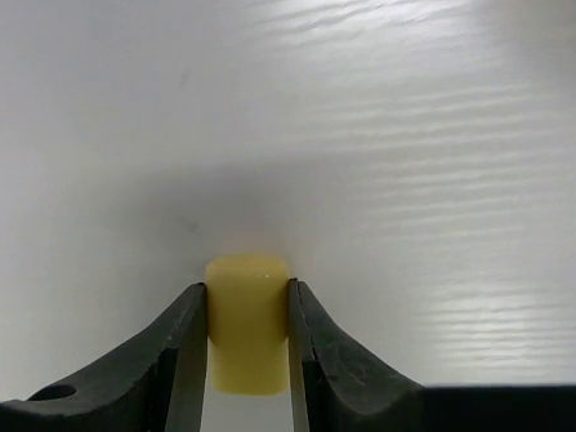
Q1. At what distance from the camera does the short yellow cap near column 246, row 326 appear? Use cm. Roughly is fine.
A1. 14 cm

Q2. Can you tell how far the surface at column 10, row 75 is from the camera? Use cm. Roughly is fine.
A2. 14 cm

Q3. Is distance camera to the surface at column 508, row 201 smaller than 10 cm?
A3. No

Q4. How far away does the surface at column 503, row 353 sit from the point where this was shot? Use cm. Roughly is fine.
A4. 16 cm

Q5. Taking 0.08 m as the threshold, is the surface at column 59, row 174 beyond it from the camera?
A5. Yes

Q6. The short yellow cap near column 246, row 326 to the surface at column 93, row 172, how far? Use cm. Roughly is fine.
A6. 6 cm

